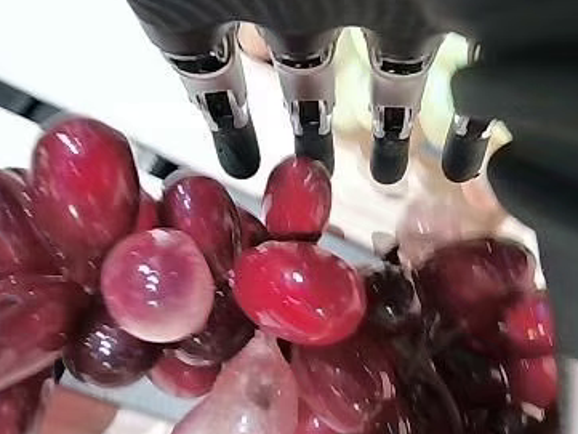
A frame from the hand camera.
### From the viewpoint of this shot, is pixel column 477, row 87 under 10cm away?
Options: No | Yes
Yes

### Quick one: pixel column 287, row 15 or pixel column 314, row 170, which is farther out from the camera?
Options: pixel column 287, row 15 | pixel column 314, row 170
pixel column 314, row 170

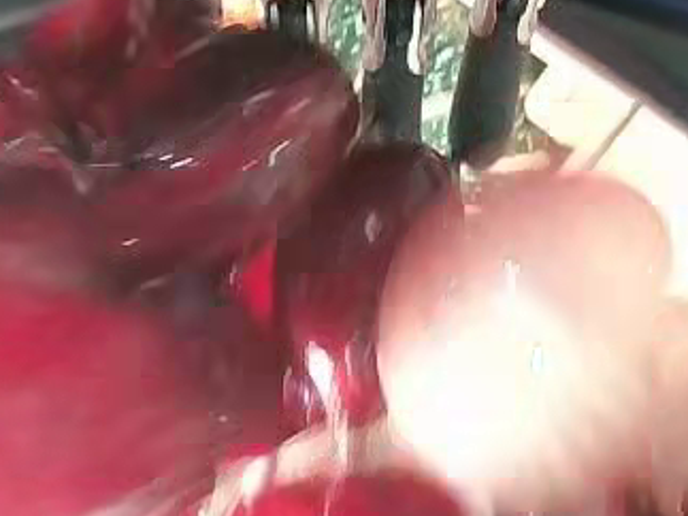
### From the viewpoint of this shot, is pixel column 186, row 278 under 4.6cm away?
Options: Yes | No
No

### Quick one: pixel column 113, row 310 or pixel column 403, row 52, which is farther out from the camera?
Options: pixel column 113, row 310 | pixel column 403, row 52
pixel column 403, row 52

